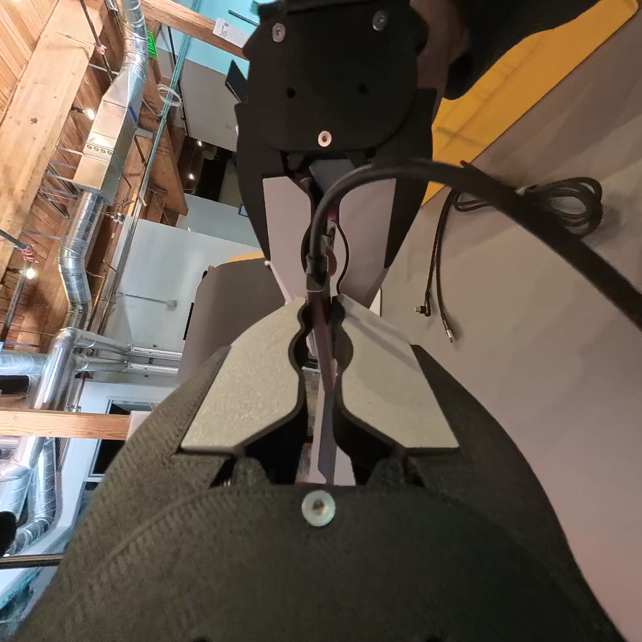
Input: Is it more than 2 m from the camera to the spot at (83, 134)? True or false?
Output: True
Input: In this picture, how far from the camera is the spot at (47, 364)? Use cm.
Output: 250.5
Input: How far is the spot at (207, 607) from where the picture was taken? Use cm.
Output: 3.8
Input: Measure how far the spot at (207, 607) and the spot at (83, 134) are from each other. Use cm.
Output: 557.8
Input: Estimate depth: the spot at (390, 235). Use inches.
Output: 5.0
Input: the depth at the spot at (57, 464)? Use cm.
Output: 314.7
